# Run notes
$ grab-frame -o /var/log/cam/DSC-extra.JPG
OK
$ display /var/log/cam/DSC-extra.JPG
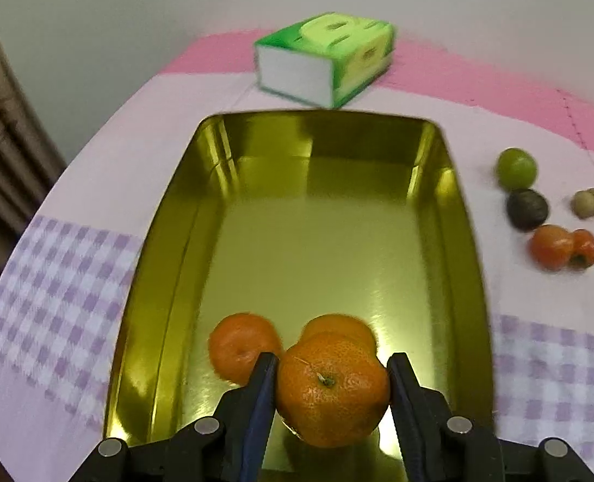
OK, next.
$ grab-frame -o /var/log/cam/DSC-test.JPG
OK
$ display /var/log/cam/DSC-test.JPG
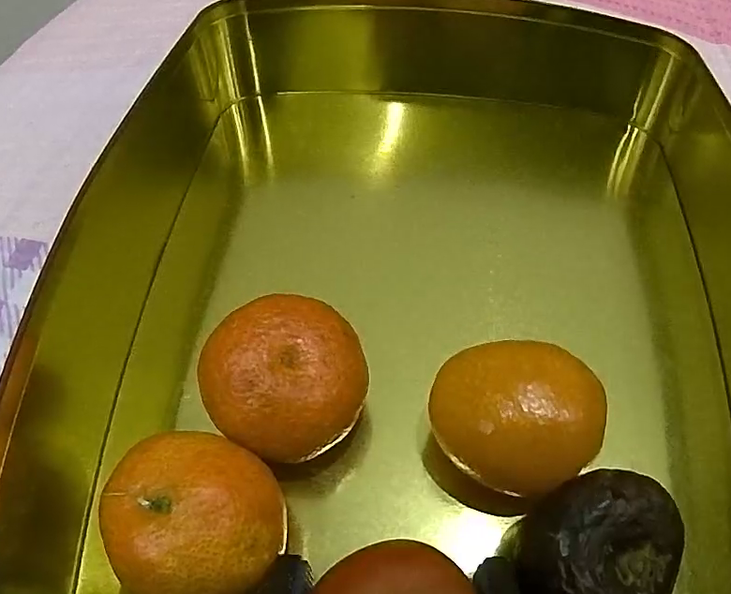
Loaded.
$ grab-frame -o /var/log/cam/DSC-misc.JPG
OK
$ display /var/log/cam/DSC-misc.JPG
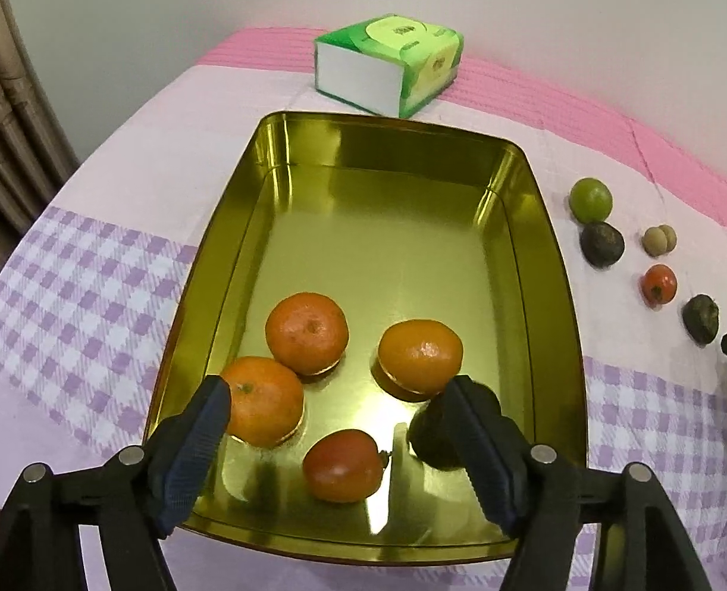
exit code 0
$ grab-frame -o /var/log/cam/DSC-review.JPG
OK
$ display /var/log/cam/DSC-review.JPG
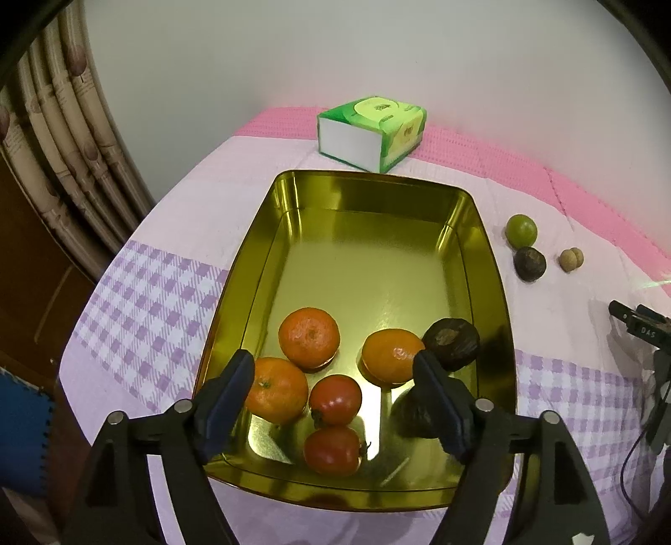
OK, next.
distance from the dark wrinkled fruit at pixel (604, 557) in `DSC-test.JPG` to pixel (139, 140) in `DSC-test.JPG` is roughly 15.6 cm
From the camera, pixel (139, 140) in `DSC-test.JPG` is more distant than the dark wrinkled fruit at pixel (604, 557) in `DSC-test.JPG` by 5.7 cm.
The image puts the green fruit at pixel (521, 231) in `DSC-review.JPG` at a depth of 20.8 cm.
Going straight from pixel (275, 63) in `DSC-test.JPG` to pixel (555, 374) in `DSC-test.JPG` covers 16.3 cm.
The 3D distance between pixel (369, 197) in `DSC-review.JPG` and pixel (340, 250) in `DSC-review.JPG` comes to 5.9 cm.
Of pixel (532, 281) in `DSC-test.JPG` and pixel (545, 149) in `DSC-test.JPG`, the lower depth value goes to pixel (532, 281) in `DSC-test.JPG`.
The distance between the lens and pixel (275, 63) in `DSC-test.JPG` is 21.2 cm.
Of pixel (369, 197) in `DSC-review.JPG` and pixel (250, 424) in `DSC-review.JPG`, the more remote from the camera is pixel (369, 197) in `DSC-review.JPG`.
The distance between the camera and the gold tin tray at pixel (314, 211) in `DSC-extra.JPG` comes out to 23.5 cm.
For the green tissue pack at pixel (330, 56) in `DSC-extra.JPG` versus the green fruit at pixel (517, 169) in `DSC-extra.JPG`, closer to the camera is the green fruit.
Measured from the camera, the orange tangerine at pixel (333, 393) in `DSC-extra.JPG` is 9.1 cm away.
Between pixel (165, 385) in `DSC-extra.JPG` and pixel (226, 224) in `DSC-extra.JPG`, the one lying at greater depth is pixel (226, 224) in `DSC-extra.JPG`.
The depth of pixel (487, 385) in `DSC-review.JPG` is 14.2 cm.
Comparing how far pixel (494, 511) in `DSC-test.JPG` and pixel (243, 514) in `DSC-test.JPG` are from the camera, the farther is pixel (494, 511) in `DSC-test.JPG`.
